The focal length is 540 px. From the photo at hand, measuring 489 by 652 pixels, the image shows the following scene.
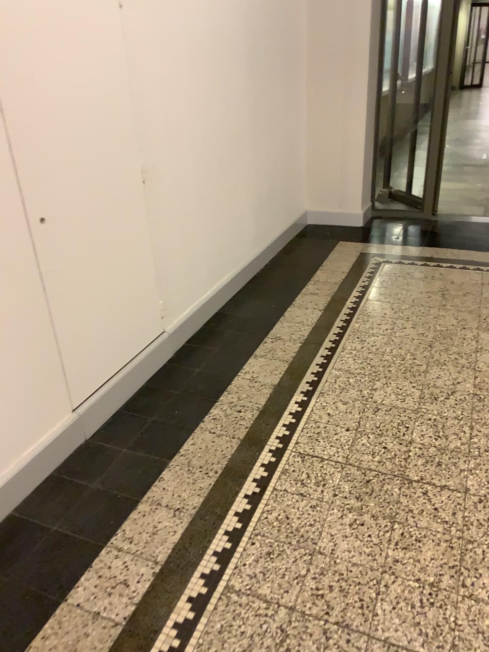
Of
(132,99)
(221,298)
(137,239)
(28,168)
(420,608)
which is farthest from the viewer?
(221,298)

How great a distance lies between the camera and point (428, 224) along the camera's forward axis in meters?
4.36

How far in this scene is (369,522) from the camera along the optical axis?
5.54ft

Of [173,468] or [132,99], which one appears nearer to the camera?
[173,468]

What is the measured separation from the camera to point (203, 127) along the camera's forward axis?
9.08 ft

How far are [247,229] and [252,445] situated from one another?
5.81ft

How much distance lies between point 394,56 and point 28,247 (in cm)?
367

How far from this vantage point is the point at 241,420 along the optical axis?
2.19 m

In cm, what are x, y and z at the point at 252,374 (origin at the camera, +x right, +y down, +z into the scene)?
(4, 26, 250)

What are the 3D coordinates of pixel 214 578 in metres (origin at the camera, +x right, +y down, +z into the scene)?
(-0.08, 0.74, 1.53)

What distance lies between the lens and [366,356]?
103 inches

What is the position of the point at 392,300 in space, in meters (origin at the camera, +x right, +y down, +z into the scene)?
(0.87, -0.11, 3.16)

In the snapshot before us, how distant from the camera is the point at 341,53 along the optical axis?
397 centimetres

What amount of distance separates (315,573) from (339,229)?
3.31 metres

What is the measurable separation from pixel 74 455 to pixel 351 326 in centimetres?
157

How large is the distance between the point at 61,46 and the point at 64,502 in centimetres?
151

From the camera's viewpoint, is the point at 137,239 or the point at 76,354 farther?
the point at 137,239

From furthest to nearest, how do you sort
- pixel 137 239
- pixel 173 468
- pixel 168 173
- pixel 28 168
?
1. pixel 168 173
2. pixel 137 239
3. pixel 173 468
4. pixel 28 168

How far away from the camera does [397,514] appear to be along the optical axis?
5.62 ft

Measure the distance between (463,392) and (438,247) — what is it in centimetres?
196

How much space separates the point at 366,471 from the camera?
6.23 feet

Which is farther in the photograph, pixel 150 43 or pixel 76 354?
pixel 150 43

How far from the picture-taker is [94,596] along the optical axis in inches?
59.2
